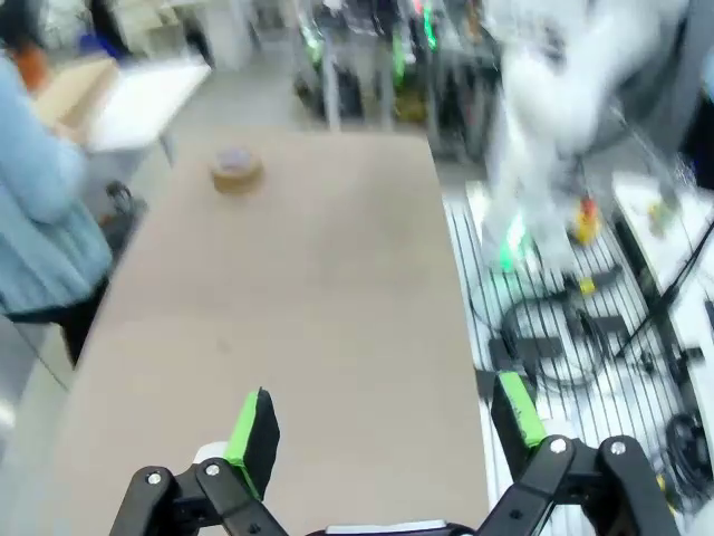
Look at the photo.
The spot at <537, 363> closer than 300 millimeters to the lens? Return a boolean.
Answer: False
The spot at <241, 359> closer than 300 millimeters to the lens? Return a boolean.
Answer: False
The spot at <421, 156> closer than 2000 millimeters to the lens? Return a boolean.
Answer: True
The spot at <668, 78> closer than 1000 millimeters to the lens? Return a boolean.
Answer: False
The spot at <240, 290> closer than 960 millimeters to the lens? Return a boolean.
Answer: True
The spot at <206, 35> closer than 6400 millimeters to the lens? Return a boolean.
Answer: True
